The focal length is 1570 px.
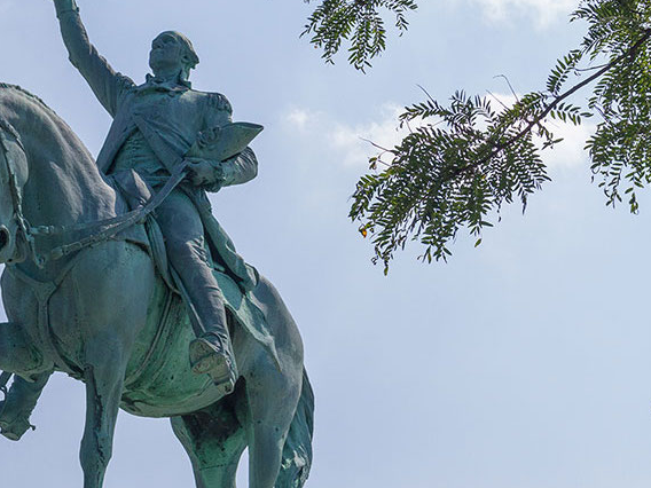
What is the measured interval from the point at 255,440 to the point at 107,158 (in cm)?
183

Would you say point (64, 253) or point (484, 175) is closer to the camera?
point (484, 175)

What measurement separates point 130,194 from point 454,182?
2740 millimetres

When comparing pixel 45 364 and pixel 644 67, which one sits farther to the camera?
pixel 45 364

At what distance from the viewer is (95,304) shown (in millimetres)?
7691

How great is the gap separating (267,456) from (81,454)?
155cm

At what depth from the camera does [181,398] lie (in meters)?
8.50

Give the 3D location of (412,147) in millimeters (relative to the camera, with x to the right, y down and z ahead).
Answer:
(320, -360, 5921)

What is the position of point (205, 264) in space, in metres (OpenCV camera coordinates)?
(-0.63, 0.10, 8.25)

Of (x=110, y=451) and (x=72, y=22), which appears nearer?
(x=110, y=451)

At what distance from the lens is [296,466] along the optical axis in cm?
934

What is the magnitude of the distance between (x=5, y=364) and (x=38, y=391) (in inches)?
16.2

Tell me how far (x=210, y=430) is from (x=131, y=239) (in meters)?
1.70

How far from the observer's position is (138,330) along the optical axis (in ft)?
26.0

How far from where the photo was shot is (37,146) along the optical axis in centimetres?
761

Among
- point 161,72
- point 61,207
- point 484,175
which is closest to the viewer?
point 484,175

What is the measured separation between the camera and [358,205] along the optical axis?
237 inches

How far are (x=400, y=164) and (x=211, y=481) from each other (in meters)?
3.71

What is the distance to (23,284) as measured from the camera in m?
7.81

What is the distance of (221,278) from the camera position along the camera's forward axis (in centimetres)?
868

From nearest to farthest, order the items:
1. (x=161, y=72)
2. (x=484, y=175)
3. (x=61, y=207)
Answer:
(x=484, y=175)
(x=61, y=207)
(x=161, y=72)

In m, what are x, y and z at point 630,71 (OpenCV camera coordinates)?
(1.17, -0.67, 6.23)

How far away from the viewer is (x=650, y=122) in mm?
6243
